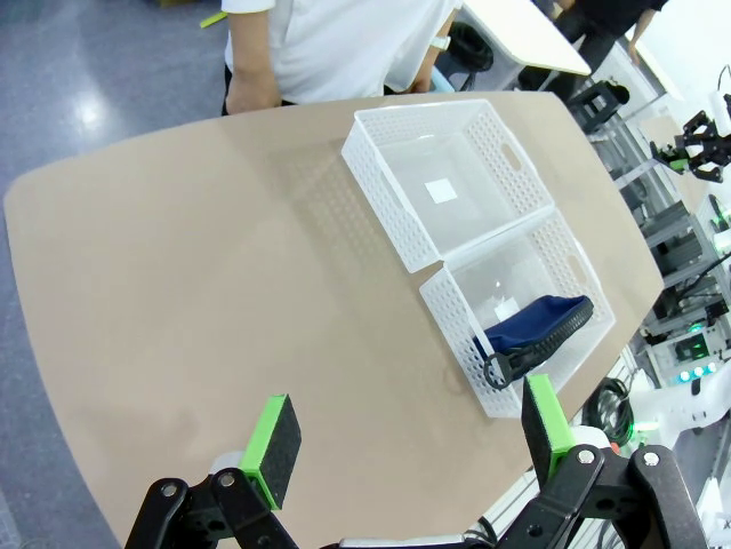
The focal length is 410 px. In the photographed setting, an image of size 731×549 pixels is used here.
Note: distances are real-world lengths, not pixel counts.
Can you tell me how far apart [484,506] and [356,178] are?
0.457 metres

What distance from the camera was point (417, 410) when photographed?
465mm

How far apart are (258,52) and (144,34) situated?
5.201 feet

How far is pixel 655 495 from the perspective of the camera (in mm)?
67

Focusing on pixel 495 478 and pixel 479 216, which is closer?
pixel 495 478

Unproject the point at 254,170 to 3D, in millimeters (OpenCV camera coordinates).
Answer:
(-137, -134, 479)

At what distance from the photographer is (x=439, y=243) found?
56.8cm

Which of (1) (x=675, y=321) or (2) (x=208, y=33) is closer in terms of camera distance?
(2) (x=208, y=33)

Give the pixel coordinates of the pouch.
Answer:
(537, 326)

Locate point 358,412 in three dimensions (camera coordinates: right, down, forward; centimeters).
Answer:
(-0.9, 14.1, 43.3)

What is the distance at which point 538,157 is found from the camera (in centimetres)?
78.8

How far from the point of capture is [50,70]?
4.116ft

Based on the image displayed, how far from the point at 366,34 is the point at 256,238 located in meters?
0.380

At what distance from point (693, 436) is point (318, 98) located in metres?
3.090

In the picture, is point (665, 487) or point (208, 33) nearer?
point (665, 487)

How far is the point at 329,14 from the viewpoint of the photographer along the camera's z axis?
20.50 inches

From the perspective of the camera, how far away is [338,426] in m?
0.418

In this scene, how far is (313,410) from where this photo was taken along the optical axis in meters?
0.413
